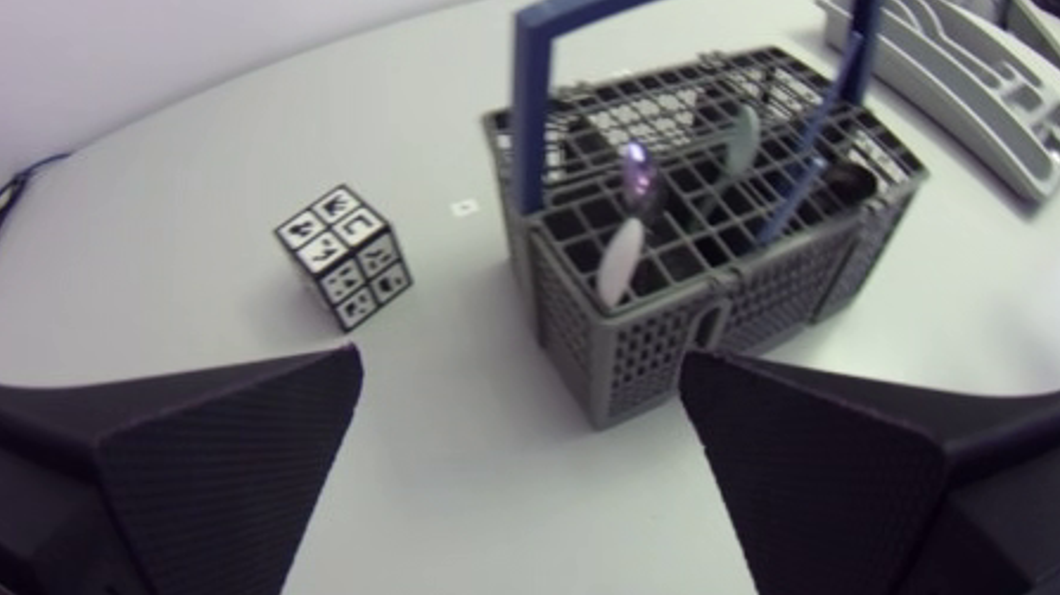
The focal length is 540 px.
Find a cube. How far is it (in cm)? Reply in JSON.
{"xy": [347, 257], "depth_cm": 30.8}
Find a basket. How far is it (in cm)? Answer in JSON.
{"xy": [733, 254], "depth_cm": 22.2}
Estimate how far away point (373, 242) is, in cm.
31.9
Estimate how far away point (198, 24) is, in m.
0.554
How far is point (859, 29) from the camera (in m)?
0.240
